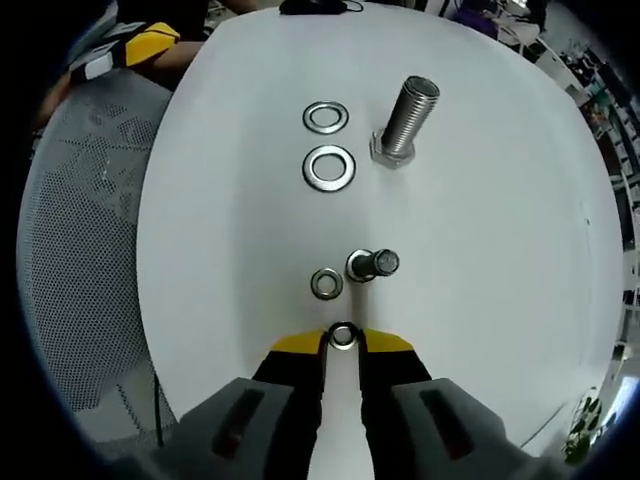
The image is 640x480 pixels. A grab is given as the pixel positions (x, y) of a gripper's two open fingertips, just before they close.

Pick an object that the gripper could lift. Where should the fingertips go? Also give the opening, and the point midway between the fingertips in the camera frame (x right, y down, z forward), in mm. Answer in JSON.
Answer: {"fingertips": [[373, 101], [440, 139]], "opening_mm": 47, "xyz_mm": [44, -71, 106]}

